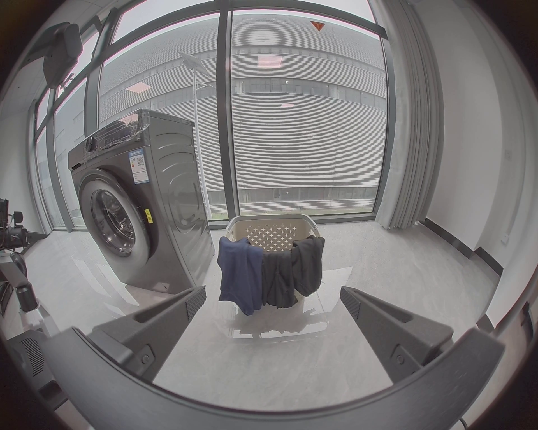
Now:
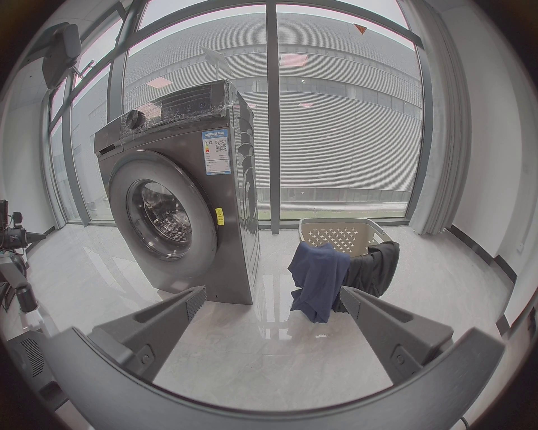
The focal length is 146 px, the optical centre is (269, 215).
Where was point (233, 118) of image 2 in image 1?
[148, 138]
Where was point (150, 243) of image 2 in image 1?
[111, 241]
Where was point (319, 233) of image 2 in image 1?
[256, 229]
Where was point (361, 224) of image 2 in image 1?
[298, 220]
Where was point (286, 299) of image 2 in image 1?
hidden
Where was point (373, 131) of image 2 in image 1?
[329, 127]
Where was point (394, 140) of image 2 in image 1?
[353, 135]
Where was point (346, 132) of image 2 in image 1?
[299, 131]
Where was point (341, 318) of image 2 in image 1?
[278, 313]
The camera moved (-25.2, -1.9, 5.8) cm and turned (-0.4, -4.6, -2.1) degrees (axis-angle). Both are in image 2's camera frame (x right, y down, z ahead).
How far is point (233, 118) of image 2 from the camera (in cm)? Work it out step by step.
In image 1: (148, 138)
Lens distortion: too large to triangulate
Depth ≈ 31.2 cm
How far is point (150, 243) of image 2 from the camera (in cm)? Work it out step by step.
In image 1: (111, 241)
Lens distortion: too large to triangulate
Depth ≈ 48.9 cm
